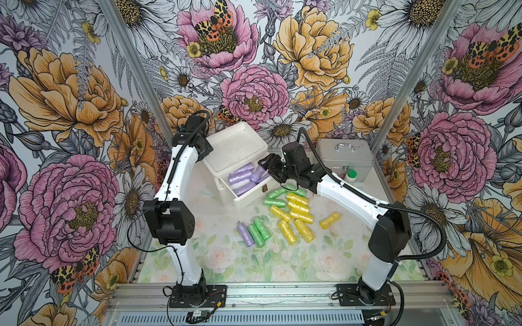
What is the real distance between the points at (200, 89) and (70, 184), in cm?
62.7
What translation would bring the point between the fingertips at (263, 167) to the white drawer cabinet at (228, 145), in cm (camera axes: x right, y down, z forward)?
-16.1, -9.9, 10.6
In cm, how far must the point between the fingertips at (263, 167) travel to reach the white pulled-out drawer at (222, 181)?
17.3
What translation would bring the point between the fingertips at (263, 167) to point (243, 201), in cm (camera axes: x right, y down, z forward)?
-7.3, 13.0, -5.3
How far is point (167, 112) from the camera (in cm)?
107.8
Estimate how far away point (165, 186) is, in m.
0.52
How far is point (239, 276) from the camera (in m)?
0.80
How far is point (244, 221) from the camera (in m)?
0.94
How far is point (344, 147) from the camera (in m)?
1.05
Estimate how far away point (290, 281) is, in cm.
79.0
